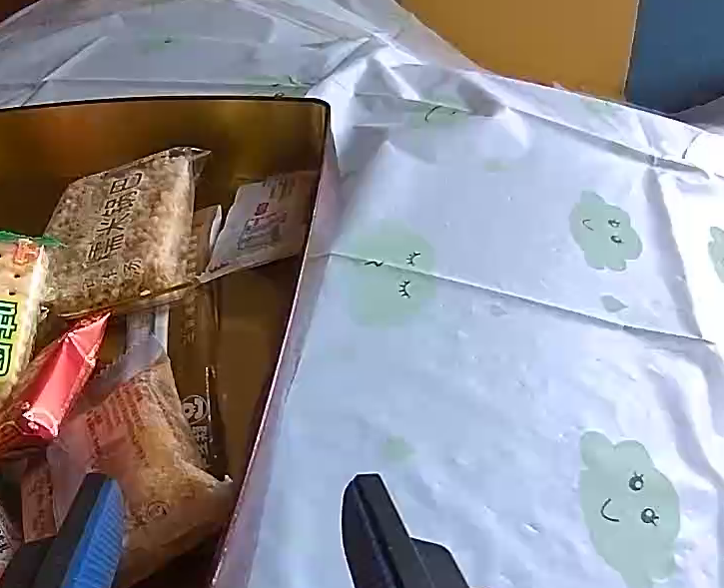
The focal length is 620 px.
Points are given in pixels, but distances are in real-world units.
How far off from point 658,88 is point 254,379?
2.913 ft

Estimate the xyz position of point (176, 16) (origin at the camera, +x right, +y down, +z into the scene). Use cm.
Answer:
(-16.5, -26.7, 52.3)

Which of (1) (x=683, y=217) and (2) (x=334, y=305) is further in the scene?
(1) (x=683, y=217)

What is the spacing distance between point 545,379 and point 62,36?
530 mm

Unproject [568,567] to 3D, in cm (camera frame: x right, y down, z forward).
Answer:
(7.5, 9.1, 18.9)

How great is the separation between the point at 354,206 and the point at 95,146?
15.5 cm

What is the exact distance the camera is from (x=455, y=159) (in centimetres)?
35.8

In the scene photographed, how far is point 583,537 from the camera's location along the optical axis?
0.198 m

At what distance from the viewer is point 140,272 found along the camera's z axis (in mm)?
225

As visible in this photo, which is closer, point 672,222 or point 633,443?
point 633,443

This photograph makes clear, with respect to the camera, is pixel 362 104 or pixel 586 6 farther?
pixel 586 6

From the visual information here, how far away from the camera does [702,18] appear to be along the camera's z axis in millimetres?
778

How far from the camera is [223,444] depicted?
0.211 meters

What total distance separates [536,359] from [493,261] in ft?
0.202

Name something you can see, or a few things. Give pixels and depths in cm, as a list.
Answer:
- cloud-print tablecloth (645, 347): 26.6 cm

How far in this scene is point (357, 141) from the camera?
36.7 cm

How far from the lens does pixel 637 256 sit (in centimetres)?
31.3

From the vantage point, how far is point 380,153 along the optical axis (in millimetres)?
355
